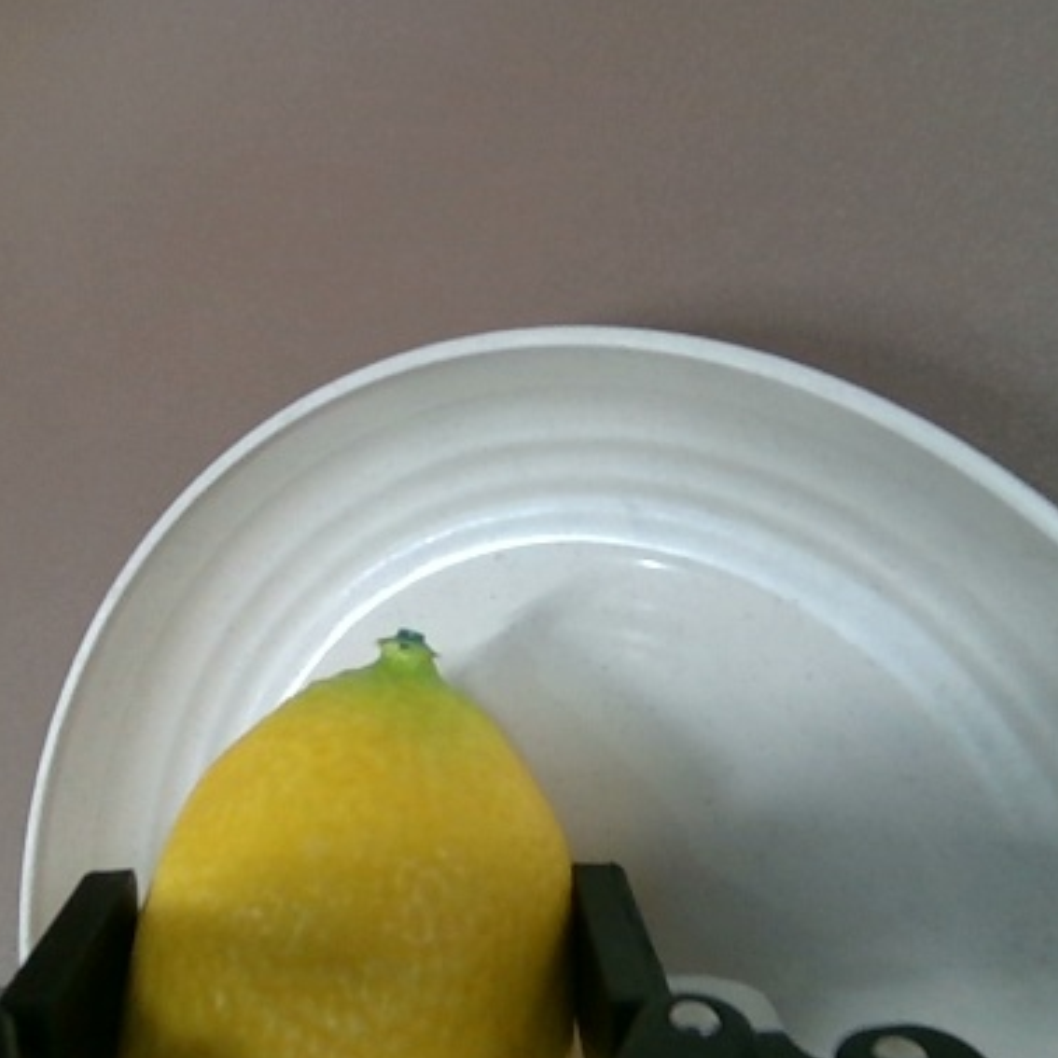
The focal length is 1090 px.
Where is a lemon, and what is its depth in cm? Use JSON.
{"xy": [351, 913], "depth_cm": 12.8}
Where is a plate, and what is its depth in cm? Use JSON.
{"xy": [869, 681], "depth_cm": 14.7}
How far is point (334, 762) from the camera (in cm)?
14.1
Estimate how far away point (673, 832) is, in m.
0.162
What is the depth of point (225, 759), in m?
0.151
